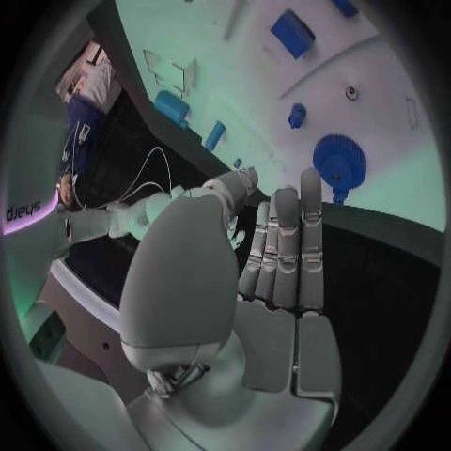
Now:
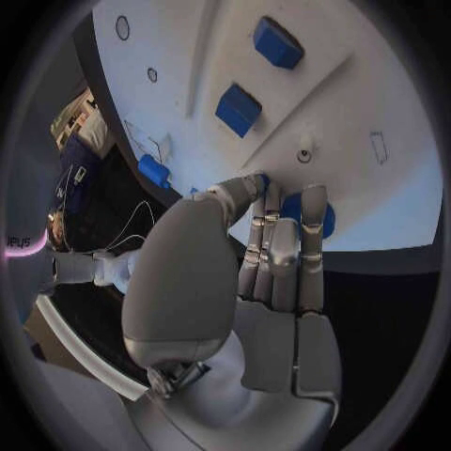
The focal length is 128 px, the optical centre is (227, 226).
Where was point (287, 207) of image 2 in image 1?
[323, 146]
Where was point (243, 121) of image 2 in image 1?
[299, 43]
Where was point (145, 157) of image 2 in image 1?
[161, 94]
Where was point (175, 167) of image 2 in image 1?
[196, 102]
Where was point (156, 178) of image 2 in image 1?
[174, 114]
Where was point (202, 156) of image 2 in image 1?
[235, 83]
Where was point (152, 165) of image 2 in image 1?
[170, 101]
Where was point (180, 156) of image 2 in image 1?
[208, 85]
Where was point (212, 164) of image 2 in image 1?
[246, 93]
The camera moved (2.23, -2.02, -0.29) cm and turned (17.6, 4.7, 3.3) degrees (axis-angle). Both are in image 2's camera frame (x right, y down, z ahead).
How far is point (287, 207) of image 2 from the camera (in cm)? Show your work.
In image 1: (323, 146)
Lens distortion: too large to triangulate
Depth: about 12.0 cm
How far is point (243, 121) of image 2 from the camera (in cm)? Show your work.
In image 1: (299, 43)
Lens distortion: too large to triangulate
Depth: about 6.1 cm
